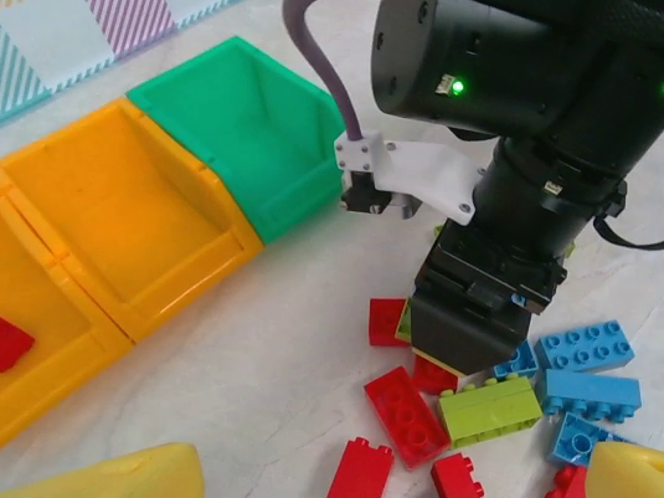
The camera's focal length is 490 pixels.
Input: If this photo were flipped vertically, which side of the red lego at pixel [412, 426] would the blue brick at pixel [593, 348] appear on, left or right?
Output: right
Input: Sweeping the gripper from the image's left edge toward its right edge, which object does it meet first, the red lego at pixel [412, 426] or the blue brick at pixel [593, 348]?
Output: the red lego
